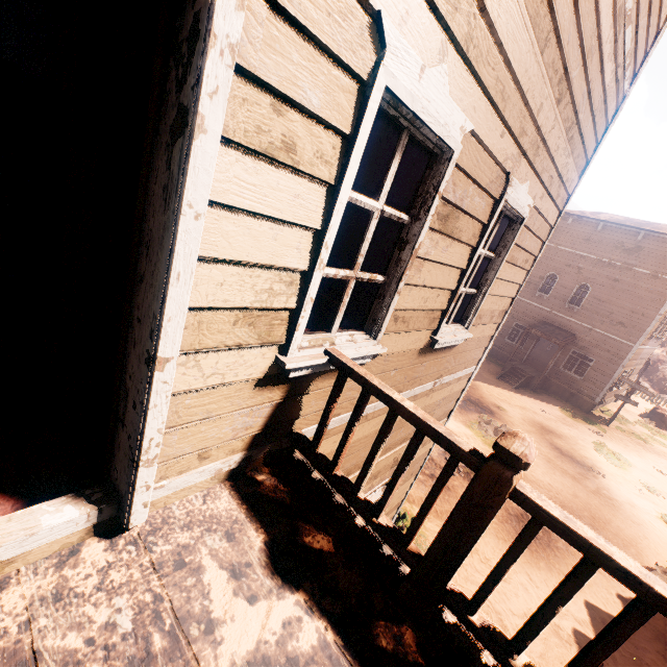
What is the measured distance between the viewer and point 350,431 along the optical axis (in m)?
2.03

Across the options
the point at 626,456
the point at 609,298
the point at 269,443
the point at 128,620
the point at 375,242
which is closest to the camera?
the point at 128,620

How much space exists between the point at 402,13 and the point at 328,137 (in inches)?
23.2

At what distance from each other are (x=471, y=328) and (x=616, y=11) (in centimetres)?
311

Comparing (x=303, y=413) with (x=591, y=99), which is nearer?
(x=303, y=413)

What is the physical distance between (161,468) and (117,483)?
188mm

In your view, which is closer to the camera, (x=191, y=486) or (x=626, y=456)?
(x=191, y=486)

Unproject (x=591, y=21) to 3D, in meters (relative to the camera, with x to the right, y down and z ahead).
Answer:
(2.03, -2.46, 2.62)

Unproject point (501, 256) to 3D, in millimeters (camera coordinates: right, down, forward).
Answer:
(1898, -864, 3760)

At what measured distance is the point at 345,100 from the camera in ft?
4.65

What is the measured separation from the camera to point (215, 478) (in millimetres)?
2021

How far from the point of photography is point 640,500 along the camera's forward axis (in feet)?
44.8

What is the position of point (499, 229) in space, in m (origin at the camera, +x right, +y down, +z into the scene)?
(1.87, -1.17, 3.76)

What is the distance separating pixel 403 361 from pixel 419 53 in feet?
7.56

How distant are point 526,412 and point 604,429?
5.38 metres

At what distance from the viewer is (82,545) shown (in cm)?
153

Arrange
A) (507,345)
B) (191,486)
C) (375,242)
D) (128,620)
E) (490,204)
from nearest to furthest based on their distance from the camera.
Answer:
(128,620) < (191,486) < (490,204) < (375,242) < (507,345)

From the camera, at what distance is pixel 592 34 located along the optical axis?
9.01 ft

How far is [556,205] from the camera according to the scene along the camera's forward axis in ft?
14.2

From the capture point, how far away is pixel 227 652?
1.35m

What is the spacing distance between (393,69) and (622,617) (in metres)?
2.38

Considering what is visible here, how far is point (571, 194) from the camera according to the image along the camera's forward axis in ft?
14.8
